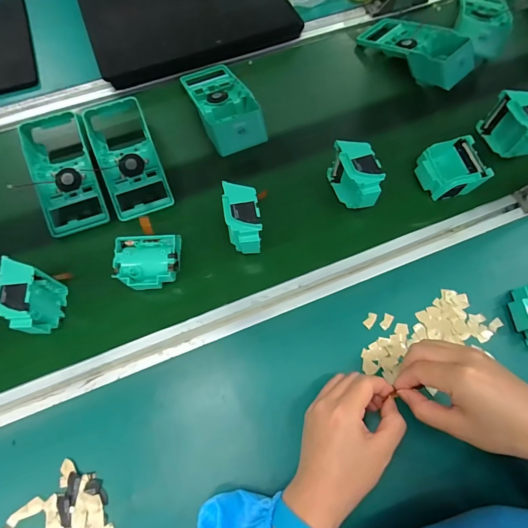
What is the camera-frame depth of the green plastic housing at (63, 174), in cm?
48.9
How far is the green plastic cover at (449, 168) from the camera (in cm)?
49.0
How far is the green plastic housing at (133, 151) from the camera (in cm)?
49.6
